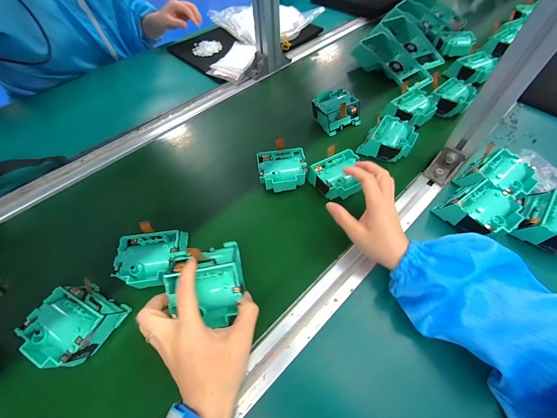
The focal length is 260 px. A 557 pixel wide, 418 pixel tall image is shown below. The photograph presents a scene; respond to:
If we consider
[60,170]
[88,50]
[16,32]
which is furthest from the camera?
[88,50]

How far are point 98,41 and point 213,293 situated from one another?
2.343 feet

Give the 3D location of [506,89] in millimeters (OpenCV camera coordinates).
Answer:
(279, -146, 314)

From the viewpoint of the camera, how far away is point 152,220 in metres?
0.758

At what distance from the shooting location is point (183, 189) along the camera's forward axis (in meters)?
0.813

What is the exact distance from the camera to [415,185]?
409mm

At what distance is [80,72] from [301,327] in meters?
0.767

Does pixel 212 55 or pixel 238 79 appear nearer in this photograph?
pixel 238 79

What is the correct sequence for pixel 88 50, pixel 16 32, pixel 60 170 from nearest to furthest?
pixel 60 170
pixel 16 32
pixel 88 50

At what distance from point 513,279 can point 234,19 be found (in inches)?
31.26

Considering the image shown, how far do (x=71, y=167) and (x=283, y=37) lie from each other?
559 mm

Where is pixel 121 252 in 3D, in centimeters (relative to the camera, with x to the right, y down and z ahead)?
(-19.5, 5.5, 31.8)

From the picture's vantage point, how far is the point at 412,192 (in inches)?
15.76

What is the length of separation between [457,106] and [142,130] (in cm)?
60.0

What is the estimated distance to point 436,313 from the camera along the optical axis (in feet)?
0.874

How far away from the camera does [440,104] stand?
0.487 metres

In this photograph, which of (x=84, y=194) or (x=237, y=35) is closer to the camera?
(x=84, y=194)

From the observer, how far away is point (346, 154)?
1.310 ft

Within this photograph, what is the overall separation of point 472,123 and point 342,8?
690mm

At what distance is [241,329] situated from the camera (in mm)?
240

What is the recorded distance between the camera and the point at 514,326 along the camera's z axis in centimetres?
23.2

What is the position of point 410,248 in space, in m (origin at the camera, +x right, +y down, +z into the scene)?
(0.147, 0.044, 0.286)

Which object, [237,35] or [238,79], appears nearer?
[238,79]
